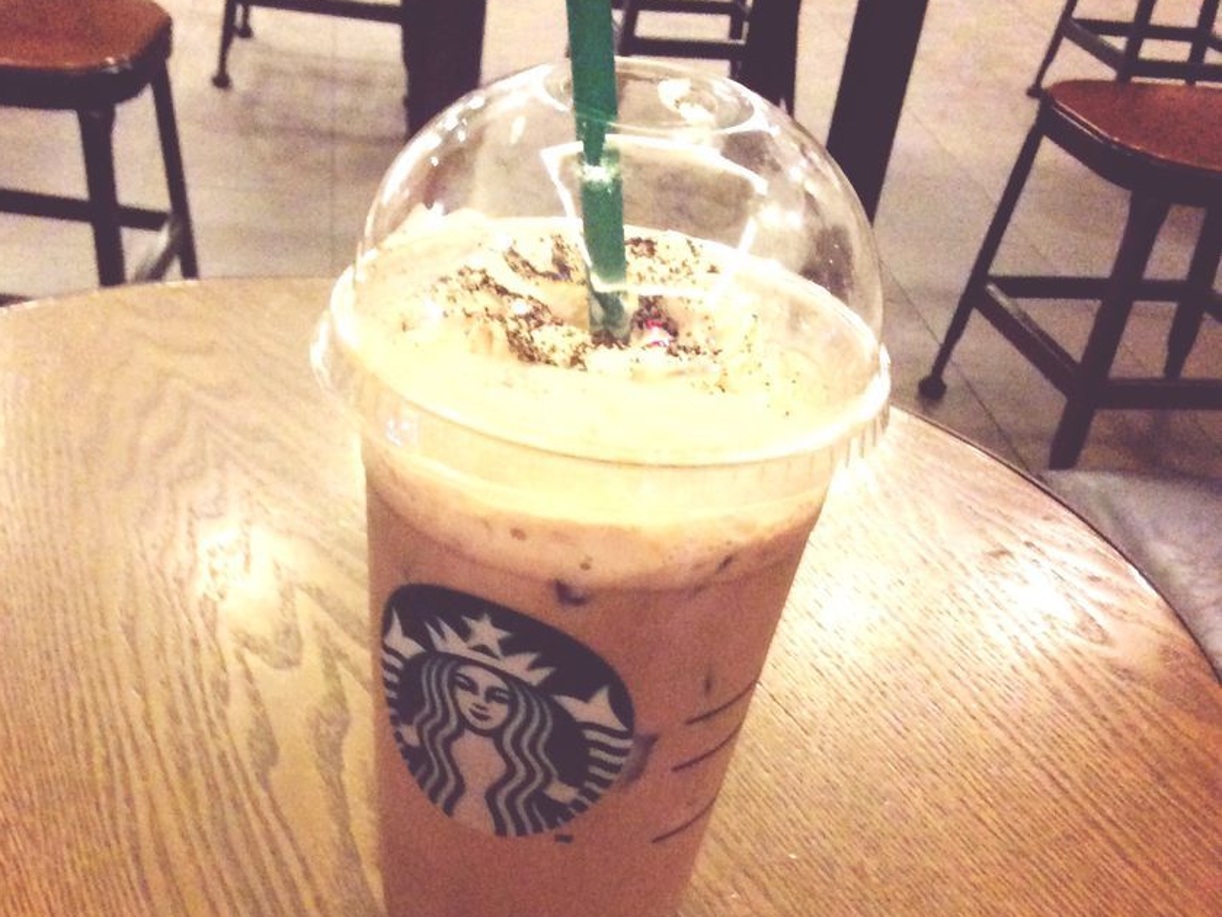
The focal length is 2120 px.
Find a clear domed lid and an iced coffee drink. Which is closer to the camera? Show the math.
Clear domed lid: at (661, 166), depth: about 40.4 cm
Iced coffee drink: at (575, 574), depth: about 35.5 cm
Compare the depths: 35.5 < 40.4
Answer: iced coffee drink
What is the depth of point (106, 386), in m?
0.531
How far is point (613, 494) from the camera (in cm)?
35.1
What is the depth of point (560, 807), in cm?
37.4
